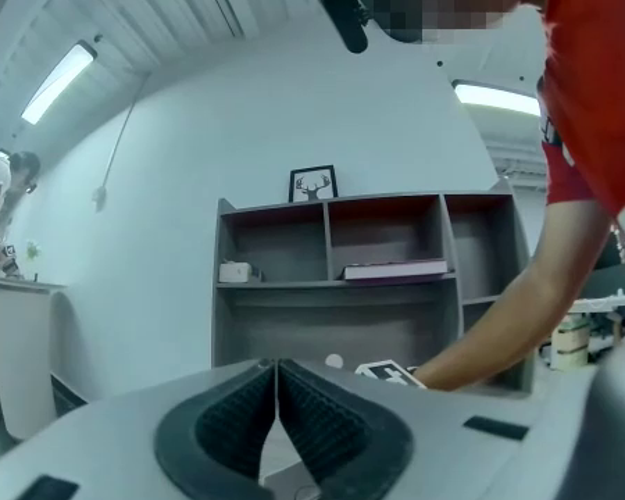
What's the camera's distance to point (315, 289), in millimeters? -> around 587 millimeters
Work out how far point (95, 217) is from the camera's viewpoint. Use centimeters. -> around 87.2 centimeters
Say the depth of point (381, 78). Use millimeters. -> around 828 millimeters
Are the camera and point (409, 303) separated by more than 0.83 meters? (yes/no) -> no
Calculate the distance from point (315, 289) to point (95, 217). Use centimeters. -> around 141.4 centimeters
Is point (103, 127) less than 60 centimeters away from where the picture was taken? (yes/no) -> no
